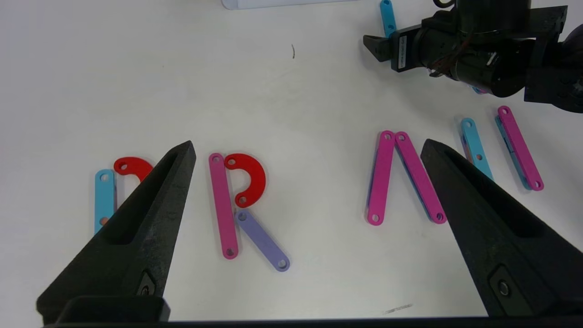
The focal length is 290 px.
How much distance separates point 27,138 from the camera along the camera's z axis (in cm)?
36.2

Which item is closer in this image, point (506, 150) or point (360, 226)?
point (360, 226)

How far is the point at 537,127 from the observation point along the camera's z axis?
0.45 m

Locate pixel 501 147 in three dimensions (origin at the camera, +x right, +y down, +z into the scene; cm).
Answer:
(31.6, -2.0, 43.2)

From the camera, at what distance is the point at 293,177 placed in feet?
1.24

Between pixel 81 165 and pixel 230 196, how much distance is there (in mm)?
186

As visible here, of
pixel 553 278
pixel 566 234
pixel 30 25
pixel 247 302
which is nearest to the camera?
pixel 553 278

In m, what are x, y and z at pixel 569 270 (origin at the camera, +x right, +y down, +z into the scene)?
(0.065, 0.025, 0.068)

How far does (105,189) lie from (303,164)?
236 mm

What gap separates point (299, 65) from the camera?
0.44 m

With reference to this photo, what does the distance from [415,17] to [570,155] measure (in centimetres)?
32.4

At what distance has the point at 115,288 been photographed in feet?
0.21

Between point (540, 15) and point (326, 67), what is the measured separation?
0.811ft

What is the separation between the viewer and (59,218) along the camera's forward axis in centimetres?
33.3

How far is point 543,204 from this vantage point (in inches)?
15.93

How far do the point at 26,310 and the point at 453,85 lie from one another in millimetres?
620

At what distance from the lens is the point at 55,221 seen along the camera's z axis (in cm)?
33.1

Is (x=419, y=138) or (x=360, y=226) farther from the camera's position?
(x=419, y=138)

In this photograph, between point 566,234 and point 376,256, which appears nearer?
point 376,256

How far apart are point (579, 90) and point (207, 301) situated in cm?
42.5

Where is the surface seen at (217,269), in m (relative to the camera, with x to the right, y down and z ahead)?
(-0.081, 0.122, 0.332)

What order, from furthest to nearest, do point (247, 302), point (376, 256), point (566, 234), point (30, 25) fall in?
point (30, 25), point (566, 234), point (376, 256), point (247, 302)

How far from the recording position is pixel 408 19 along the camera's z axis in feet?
1.67
